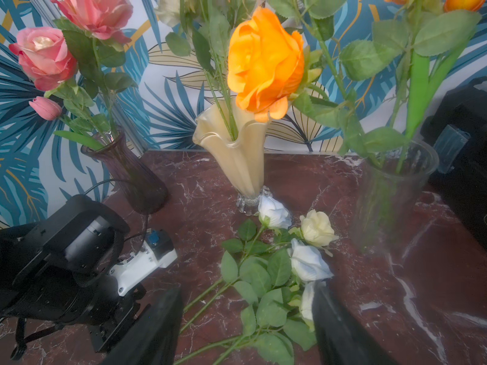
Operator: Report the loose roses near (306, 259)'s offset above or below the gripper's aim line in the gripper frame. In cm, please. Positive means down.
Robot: 17.4
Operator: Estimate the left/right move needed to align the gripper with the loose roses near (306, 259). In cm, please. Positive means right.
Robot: 9.8
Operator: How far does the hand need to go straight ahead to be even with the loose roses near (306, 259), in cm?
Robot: 18.7
